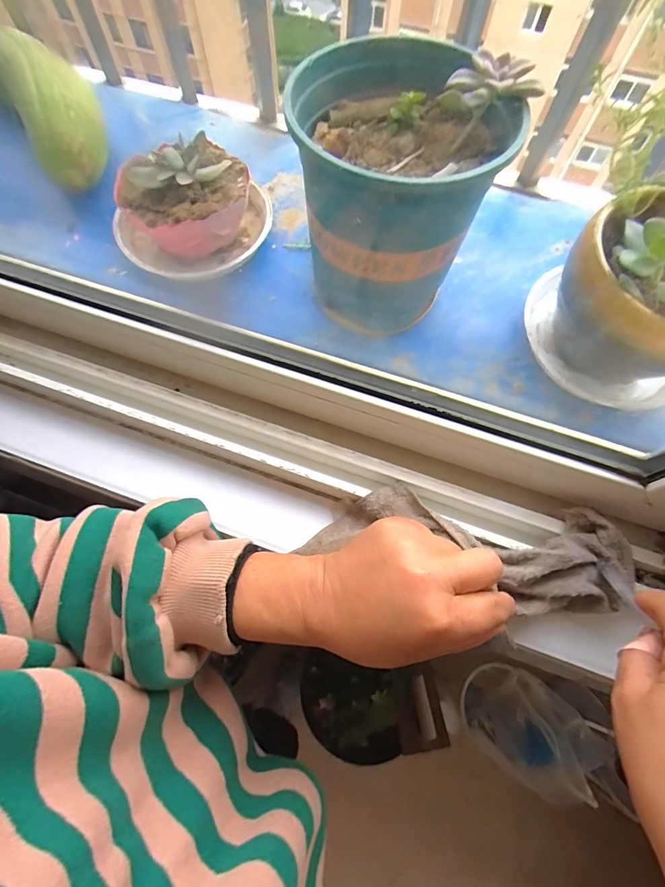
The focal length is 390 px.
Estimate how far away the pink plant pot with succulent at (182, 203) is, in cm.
40.1
